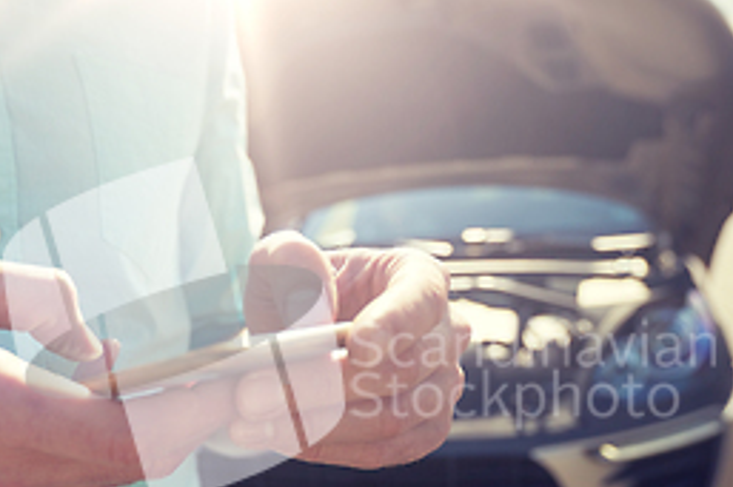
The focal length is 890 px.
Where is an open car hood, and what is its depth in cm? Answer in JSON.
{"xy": [491, 72], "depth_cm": 334.1}
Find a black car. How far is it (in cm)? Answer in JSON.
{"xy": [537, 254], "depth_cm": 296.0}
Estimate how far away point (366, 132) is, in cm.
354.2
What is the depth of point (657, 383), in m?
2.418
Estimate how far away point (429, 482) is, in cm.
231.8
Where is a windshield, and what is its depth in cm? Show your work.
Location: (472, 217)
Edges: (306, 220), (640, 215)
Span in pixels = sqrt((640 - 306)**2 + (220 - 215)**2) = 334 px
Physical span ~ 119.6 cm
Depth = focal length * physical span / span in pixels = 890 * 119.6 / 334 = 318.7 cm
